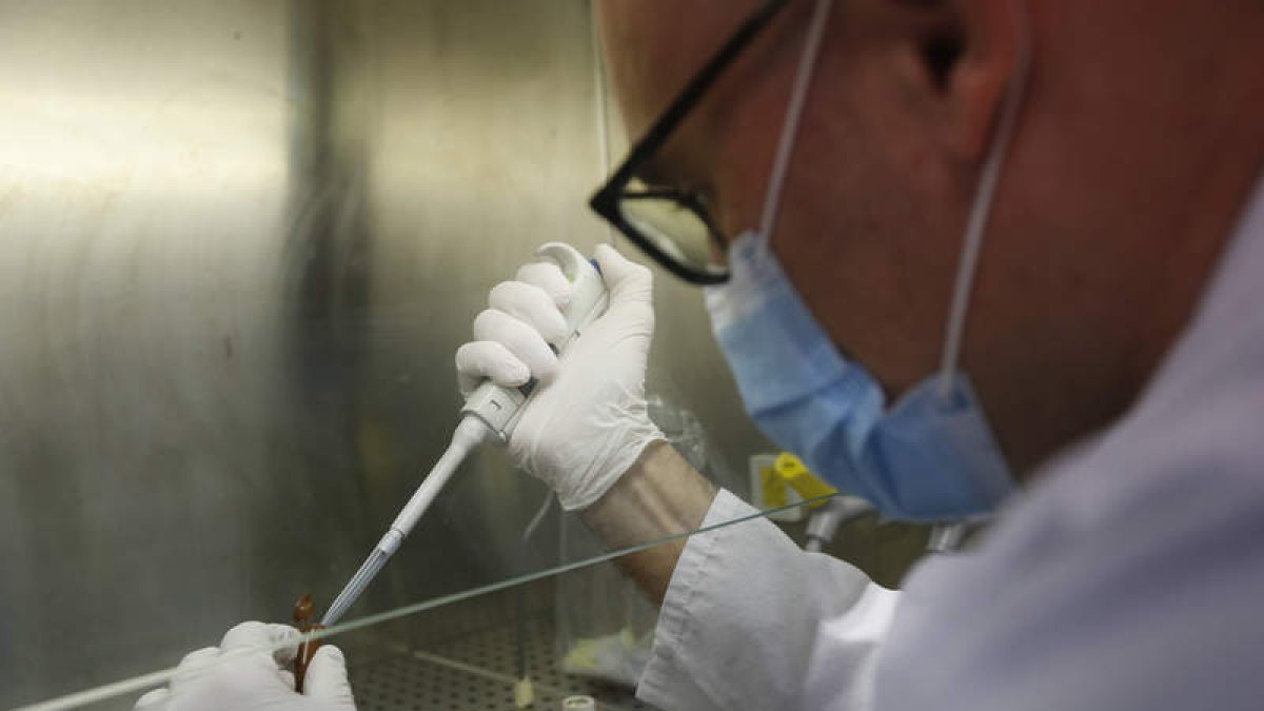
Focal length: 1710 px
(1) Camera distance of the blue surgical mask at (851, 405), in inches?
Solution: I'd say 27.5 in.
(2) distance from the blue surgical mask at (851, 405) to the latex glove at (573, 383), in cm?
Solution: About 22.3 cm, straight-line.
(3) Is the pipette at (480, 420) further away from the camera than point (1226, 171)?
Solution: yes
